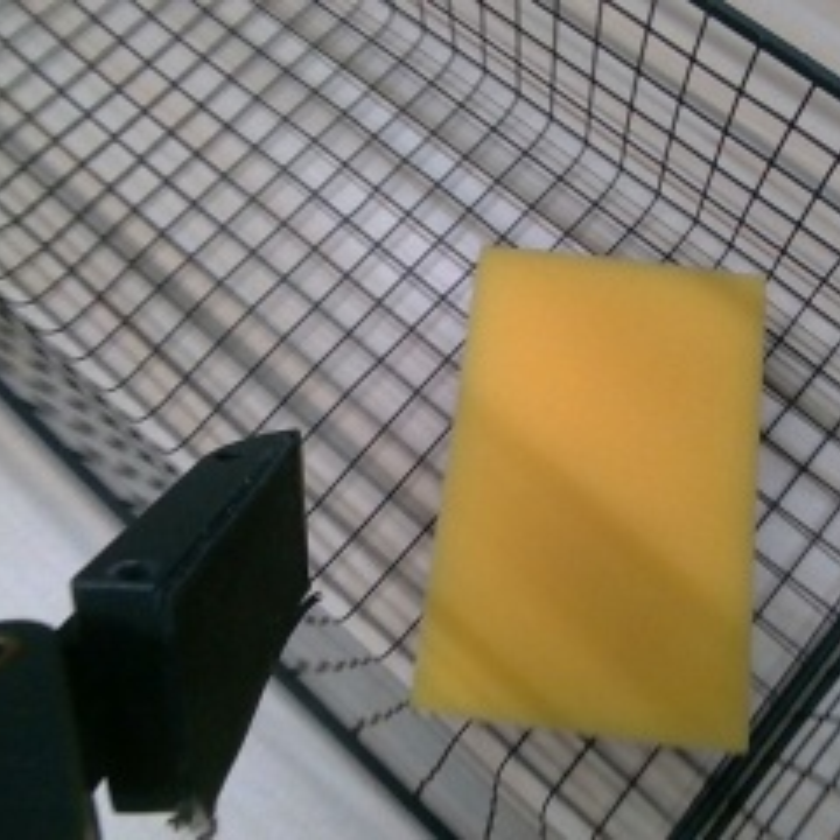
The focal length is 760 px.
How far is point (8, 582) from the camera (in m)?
0.200
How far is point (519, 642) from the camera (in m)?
0.159
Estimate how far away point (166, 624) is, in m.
0.063
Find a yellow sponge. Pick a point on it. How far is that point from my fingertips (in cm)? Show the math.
Where the fingertips would meet: pixel (562, 478), depth ≈ 11.2 cm
Yellow sponge: pixel (589, 589), depth ≈ 16.2 cm
Forward = object depth − fingertip depth = 16.2 − 11.2 = 5.0 cm
Right of the fingertips ≈ 1.0 cm
Down from the fingertips ≈ 2.7 cm
Straight-line distance = √(forward² + right² + down²) = √(5.0² + 1.0² + 2.7²) = 5.8 cm
